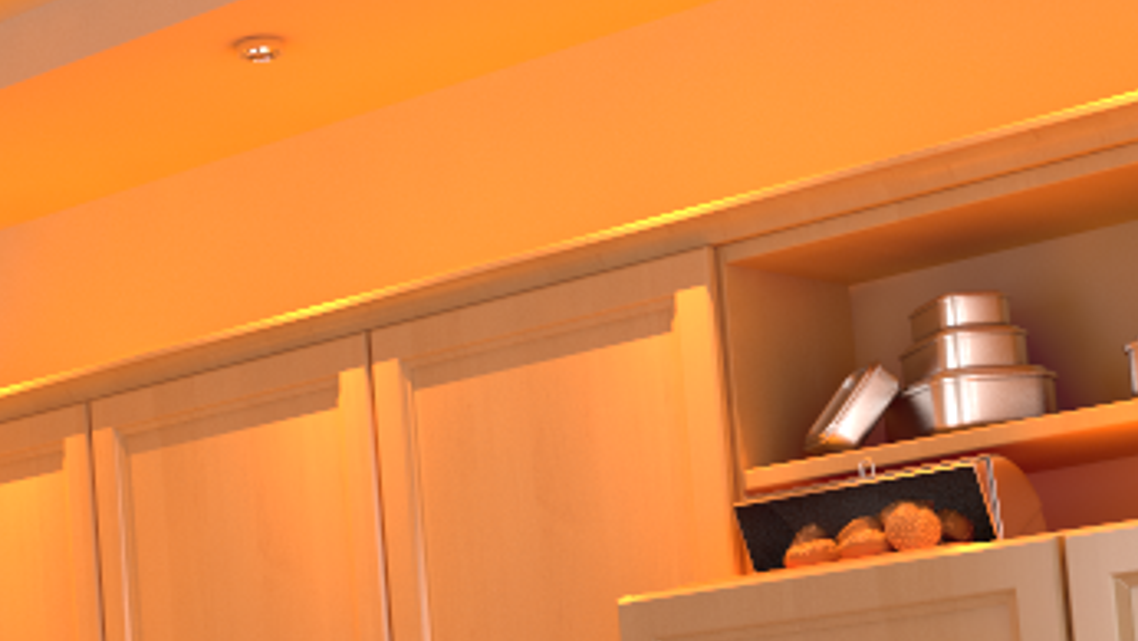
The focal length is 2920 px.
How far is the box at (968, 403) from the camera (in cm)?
374.9
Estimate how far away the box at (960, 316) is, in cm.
376.0
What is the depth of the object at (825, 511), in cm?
355.1
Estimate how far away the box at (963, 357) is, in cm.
375.5
